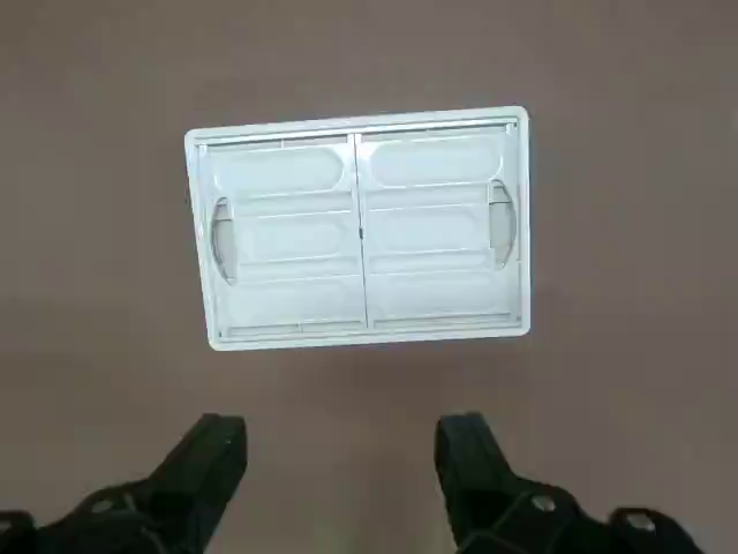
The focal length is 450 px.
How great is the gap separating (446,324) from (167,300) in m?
0.384

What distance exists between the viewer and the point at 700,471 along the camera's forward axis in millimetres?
621

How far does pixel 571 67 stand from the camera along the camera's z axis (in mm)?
553

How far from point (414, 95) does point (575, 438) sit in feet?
1.688

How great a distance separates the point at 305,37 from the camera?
1.842 ft

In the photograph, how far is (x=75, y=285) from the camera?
0.617m

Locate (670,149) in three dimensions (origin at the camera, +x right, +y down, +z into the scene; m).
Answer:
(0.377, -0.168, 0.560)

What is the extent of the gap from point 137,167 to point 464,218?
0.436m

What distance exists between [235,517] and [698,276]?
731mm

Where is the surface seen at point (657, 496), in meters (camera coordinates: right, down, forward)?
(0.407, 0.307, 0.631)

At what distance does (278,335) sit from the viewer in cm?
58.5

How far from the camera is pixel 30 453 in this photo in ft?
2.147

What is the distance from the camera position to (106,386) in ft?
2.094

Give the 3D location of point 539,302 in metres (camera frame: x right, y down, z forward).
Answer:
(0.222, 0.028, 0.594)

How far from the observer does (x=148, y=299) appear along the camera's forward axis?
0.619m

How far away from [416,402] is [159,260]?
40.6cm

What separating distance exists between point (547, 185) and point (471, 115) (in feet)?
0.451

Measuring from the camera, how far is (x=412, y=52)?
1.831ft
